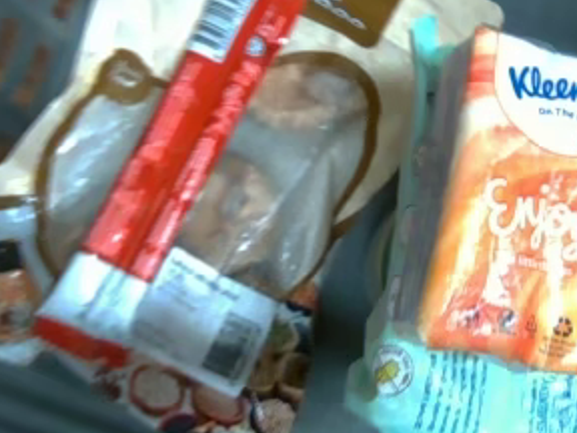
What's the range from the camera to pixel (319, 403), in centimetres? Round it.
28

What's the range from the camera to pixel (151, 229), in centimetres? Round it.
24

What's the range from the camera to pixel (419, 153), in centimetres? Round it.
17

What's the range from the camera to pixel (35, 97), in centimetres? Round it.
27

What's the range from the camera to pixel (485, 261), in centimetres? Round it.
14

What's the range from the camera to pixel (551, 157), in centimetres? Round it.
14

